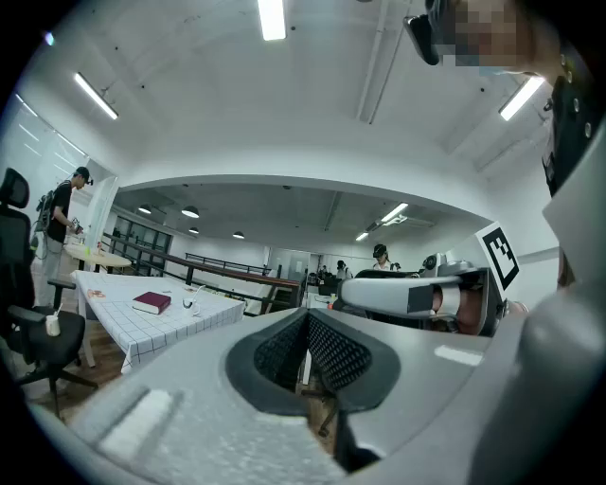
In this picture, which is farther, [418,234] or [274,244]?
[274,244]

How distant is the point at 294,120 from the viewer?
68.52 inches

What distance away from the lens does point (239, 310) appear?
41.54 inches

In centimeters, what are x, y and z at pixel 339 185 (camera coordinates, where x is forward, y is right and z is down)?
(156.1, 40.0, -63.4)

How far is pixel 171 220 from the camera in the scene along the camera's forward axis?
186.22 inches

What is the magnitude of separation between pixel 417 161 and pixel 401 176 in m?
0.484

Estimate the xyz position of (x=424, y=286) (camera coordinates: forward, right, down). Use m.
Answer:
(0.090, 0.094, 0.037)

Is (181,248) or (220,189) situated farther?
(181,248)

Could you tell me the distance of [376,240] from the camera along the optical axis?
5.800m

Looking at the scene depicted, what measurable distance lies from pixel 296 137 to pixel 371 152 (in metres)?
1.007

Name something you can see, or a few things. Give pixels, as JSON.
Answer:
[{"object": "white checked table", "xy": [114, 308]}, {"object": "small clear cup", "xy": [188, 304]}]

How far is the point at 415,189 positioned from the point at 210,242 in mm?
7540

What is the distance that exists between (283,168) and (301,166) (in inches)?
8.39

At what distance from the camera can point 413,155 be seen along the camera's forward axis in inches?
62.01

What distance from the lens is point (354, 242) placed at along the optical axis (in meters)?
5.785

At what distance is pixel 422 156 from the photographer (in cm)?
157.0

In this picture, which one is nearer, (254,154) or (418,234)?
(254,154)

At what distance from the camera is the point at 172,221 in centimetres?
478.1
